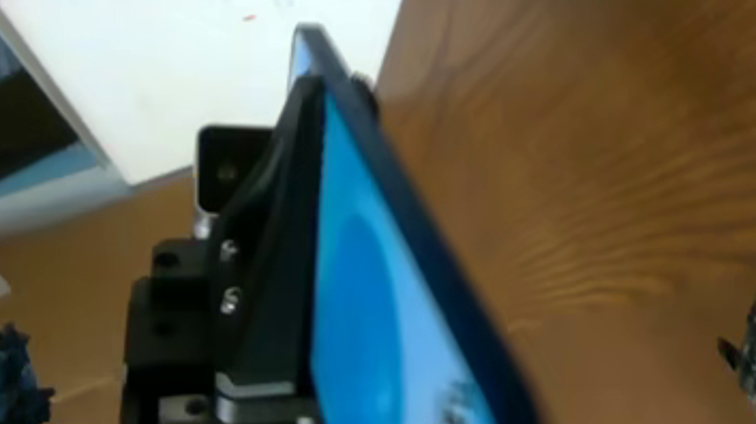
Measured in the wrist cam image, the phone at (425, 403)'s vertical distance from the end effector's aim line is 16 millimetres down.
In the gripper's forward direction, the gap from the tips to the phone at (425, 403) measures 9 millimetres.
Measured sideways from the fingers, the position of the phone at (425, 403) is 10 millimetres right.
